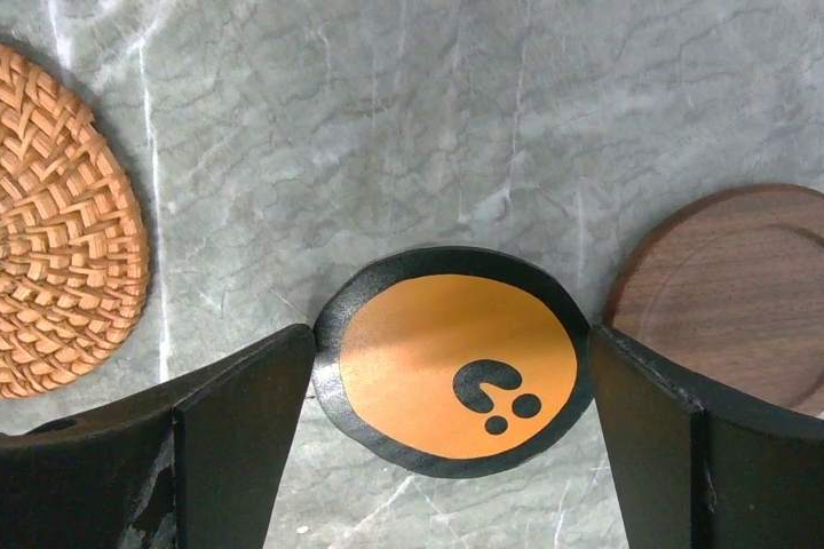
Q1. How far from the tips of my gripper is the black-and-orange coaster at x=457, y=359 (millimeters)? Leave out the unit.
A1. 12

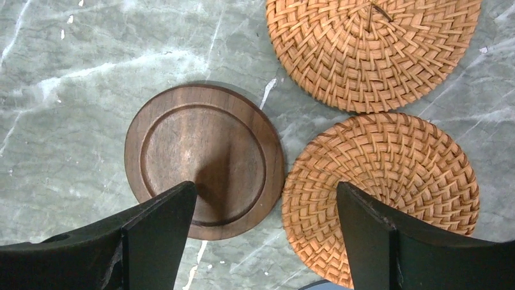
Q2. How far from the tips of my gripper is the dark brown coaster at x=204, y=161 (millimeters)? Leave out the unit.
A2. 36

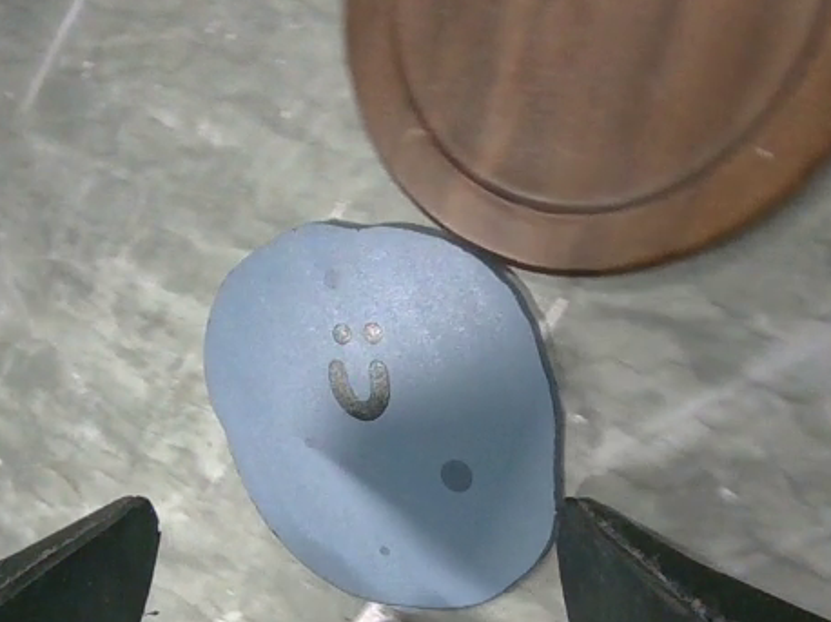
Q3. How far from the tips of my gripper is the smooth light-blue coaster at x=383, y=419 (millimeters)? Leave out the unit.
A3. 24

